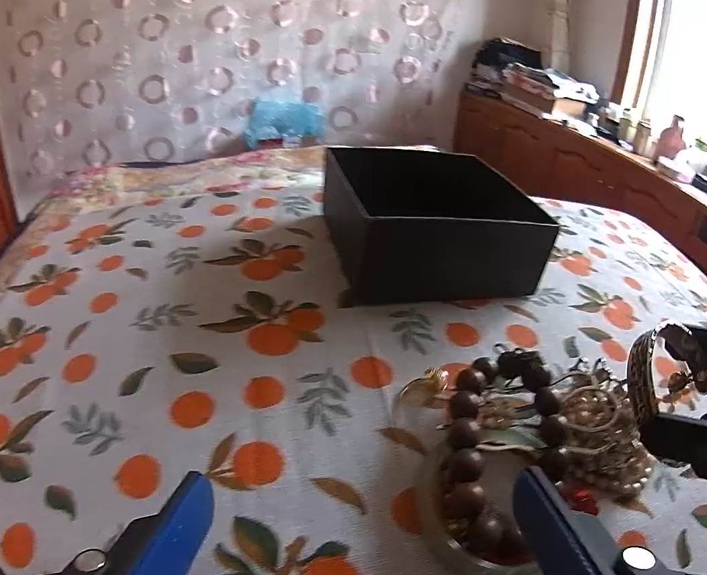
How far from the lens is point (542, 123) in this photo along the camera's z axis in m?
1.64

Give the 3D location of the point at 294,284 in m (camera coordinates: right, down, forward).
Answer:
(-0.036, -0.002, 0.255)

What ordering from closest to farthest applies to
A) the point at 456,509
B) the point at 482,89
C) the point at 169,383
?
the point at 456,509 < the point at 169,383 < the point at 482,89

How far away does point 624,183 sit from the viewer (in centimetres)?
127.0

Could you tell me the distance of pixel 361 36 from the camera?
1.85 metres

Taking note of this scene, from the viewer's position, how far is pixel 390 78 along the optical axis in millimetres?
2002

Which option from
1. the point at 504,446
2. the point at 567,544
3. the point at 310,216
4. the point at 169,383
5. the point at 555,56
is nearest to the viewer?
the point at 567,544

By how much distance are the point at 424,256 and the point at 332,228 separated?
3.44 inches

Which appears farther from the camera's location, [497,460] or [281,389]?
[281,389]

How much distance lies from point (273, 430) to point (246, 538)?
0.166ft

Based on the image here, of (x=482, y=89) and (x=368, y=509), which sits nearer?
(x=368, y=509)

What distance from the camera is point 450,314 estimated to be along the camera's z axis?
24.4 centimetres

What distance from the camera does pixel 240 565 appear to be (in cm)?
11.8

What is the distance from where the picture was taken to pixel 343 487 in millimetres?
148

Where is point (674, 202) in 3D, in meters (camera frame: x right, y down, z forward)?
(1.060, -0.343, 1.070)

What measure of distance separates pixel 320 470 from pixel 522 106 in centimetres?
204.9

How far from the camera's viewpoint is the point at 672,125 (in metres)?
1.21

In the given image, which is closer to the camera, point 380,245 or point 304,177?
point 380,245

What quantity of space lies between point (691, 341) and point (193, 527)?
20.7 cm

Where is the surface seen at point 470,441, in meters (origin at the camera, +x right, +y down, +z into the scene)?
(0.046, 0.059, 0.149)

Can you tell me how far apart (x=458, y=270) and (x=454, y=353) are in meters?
0.05

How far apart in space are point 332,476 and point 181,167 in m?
1.37

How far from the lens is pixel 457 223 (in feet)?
0.72
